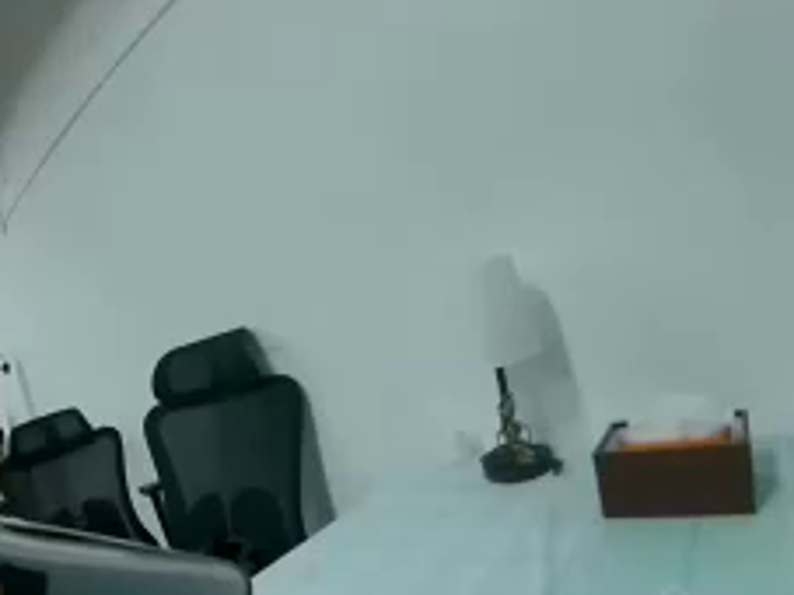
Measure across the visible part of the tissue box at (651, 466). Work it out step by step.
Real span ≈ 19.4 cm
Endpoints: (595, 470), (749, 461)
Span in pixels = sqrt((749 - 595)^2 + (470 - 461)^2) = 154 px
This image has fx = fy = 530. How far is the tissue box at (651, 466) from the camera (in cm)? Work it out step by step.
Depth = focal length * real span / span in pixels = 530 * 19.4 / 154 = 66.8 cm
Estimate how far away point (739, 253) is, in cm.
74.6
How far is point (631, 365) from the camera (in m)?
0.879
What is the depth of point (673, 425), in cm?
66.2
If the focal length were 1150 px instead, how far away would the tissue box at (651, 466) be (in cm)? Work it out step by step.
Depth = focal length * real span / span in pixels = 1150 * 19.4 / 154 = 144.9 cm
